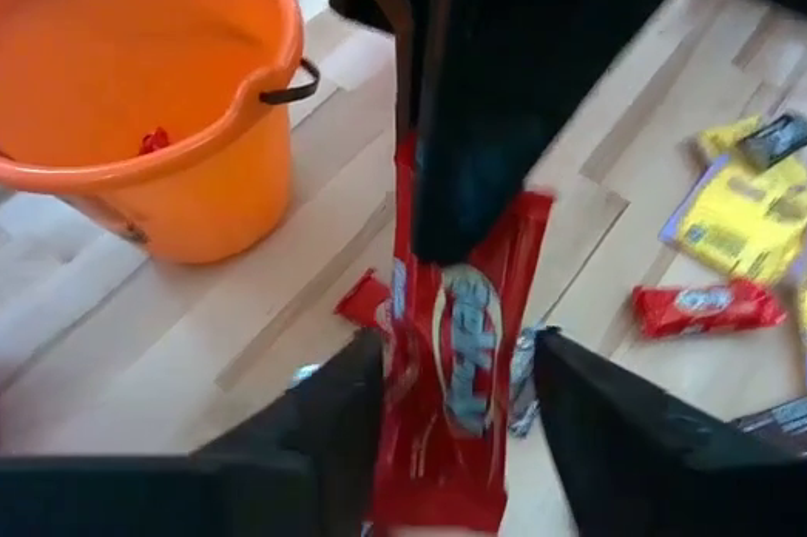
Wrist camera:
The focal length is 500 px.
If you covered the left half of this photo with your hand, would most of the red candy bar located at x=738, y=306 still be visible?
Yes
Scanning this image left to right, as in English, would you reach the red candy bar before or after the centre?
After
